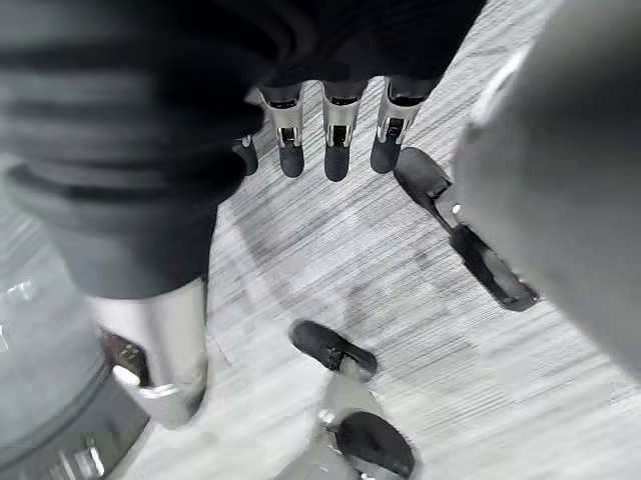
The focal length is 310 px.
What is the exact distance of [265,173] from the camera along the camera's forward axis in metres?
0.639

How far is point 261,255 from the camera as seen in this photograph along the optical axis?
26.06 inches

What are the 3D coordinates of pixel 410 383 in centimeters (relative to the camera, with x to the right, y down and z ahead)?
(20.9, 25.7, 63.4)

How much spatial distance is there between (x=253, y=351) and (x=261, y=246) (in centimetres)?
23.3

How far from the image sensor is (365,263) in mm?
616

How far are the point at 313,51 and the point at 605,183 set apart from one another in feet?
0.402

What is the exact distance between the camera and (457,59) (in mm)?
539

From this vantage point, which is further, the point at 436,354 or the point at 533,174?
the point at 436,354

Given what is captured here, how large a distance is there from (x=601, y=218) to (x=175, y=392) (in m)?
0.212

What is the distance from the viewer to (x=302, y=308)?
65.5 cm

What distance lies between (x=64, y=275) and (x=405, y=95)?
94.9 cm

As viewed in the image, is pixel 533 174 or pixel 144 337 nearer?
pixel 144 337

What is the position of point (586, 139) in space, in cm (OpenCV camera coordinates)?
(11.0, -4.5, 12.3)

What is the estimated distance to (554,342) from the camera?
1.919ft

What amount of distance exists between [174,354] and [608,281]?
189 mm

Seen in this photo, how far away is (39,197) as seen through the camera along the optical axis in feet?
0.204

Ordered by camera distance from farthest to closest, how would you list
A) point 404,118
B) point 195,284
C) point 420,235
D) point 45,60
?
1. point 420,235
2. point 404,118
3. point 195,284
4. point 45,60

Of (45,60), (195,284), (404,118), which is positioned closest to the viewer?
(45,60)

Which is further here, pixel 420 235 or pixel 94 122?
pixel 420 235

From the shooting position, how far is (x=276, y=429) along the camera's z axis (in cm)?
70.2

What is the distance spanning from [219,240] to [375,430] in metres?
0.484

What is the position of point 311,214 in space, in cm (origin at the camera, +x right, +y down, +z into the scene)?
(1.4, -8.1, 62.6)

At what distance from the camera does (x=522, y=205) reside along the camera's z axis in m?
0.170
